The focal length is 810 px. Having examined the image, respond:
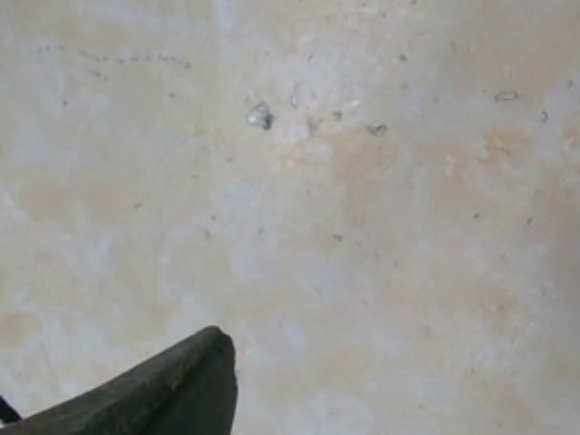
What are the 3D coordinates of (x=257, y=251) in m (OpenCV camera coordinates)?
(-0.010, 0.012, 0.282)

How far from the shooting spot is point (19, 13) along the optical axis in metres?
0.328

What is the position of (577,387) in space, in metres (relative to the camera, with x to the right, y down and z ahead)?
(0.084, 0.051, 0.225)

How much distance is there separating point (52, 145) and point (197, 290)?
0.264 feet

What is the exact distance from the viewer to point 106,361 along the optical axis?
325 mm

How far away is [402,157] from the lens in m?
0.249

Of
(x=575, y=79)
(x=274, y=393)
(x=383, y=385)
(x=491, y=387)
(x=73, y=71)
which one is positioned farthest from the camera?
(x=73, y=71)

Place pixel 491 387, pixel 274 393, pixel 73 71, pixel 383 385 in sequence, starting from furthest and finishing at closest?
pixel 73 71 > pixel 274 393 > pixel 383 385 > pixel 491 387

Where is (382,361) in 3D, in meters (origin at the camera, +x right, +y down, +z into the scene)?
(0.030, 0.047, 0.260)

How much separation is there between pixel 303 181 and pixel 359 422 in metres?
0.082

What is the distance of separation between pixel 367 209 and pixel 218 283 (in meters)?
0.065

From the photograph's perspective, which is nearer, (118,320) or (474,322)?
(474,322)

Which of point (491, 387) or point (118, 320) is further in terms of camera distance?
point (118, 320)

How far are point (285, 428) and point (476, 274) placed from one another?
0.091 meters

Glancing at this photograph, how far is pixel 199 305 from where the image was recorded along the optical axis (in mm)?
298

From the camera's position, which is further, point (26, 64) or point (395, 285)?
point (26, 64)

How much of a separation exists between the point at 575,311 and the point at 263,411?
11.9 centimetres

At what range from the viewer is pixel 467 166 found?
0.779 feet

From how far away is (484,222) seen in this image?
0.236 meters

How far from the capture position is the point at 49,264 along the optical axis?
1.098 feet

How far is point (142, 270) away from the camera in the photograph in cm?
31.1

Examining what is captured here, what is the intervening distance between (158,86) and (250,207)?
54 mm

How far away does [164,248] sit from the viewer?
304 millimetres
